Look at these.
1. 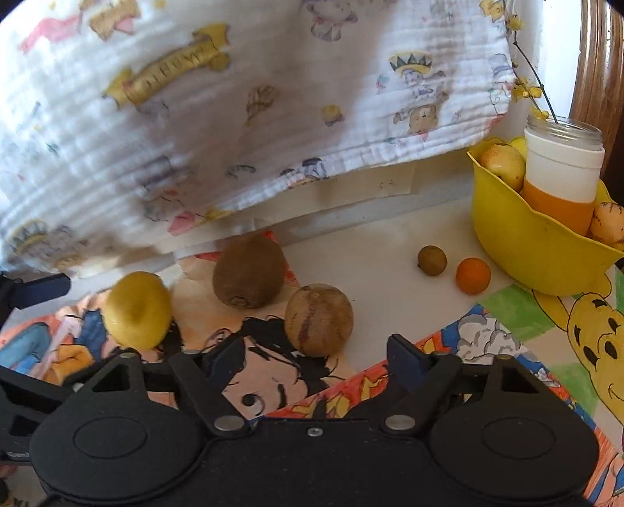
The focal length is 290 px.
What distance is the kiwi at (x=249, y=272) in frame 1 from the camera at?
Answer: Somewhere near 8.3 in.
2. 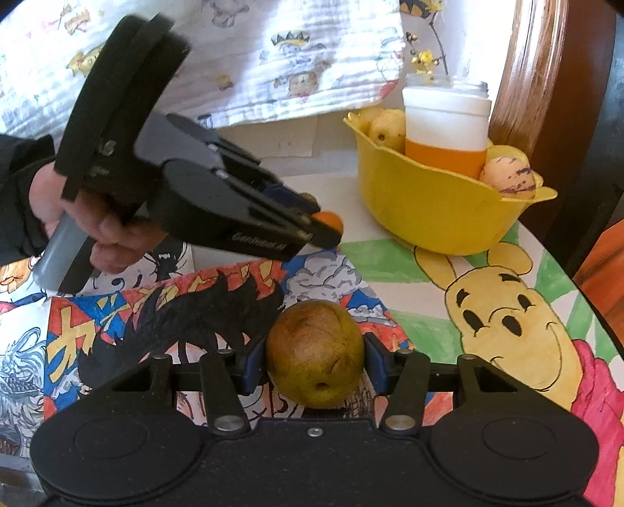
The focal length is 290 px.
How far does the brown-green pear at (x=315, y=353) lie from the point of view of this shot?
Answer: About 4.5 in.
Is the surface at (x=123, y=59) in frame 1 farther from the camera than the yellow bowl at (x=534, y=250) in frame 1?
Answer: Nope
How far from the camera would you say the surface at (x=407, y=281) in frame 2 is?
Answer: Maybe 9.4 in.
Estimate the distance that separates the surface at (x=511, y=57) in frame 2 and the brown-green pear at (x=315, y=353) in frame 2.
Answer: About 16.1 in, straight-line.
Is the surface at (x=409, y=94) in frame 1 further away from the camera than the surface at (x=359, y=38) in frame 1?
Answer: Yep
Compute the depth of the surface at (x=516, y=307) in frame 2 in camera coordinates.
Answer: 9.0 in from the camera.
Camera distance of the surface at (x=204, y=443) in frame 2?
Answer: Roughly 1.9 in from the viewpoint.
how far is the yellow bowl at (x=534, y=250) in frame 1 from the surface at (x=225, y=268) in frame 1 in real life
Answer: Just about 9.9 in.
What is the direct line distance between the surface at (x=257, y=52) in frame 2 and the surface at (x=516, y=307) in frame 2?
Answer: Just about 13.8 in.
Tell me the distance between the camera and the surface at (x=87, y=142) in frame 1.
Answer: I'd estimate 4.3 in.
